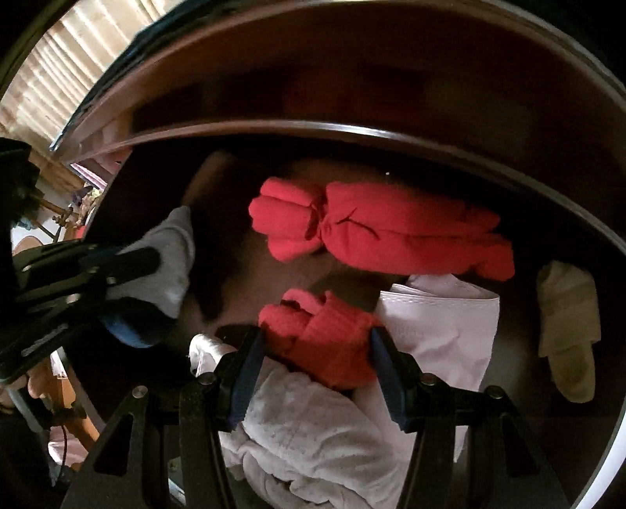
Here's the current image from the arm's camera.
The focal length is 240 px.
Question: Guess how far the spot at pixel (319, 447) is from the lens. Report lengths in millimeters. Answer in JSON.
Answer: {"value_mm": 79}

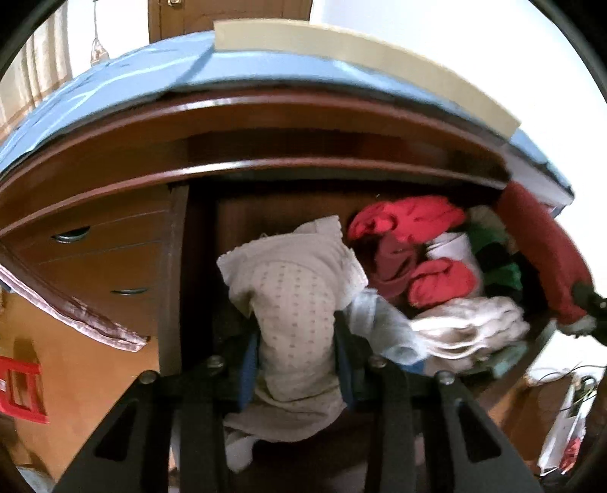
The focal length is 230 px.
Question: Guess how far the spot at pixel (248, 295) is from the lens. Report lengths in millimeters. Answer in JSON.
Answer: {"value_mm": 121}

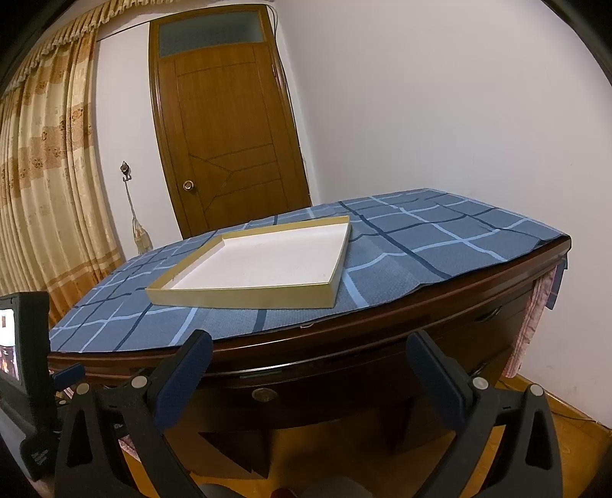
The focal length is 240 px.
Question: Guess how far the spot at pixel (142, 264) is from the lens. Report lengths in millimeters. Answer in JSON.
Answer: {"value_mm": 581}

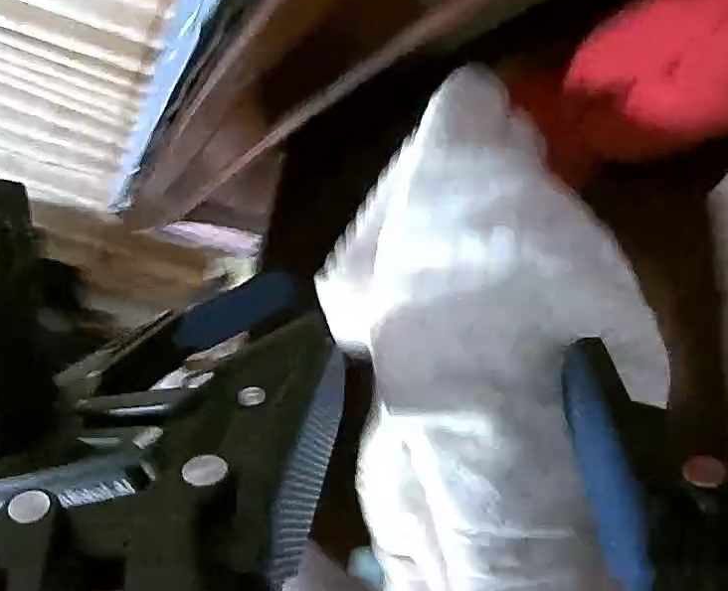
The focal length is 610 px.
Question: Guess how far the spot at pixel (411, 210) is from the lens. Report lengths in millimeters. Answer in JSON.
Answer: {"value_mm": 121}

